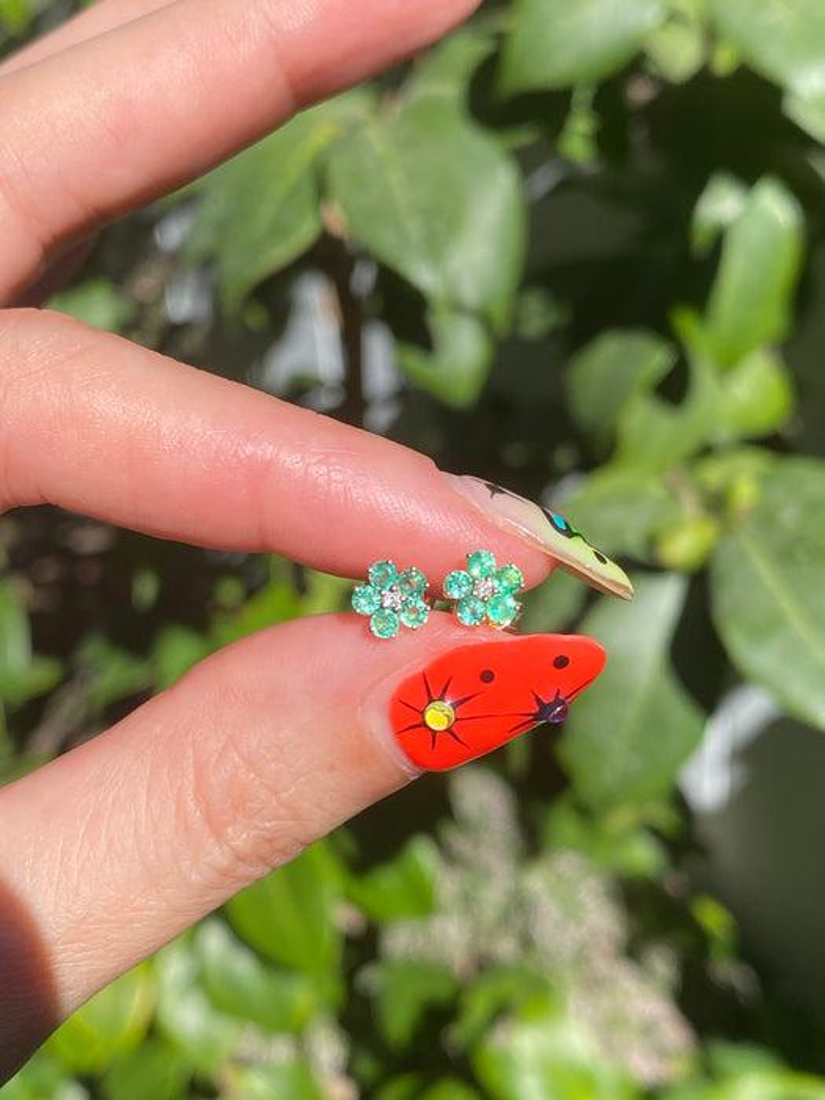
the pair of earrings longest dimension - 17 mm.
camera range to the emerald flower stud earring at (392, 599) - 149 mm.
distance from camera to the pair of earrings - 149 mm.
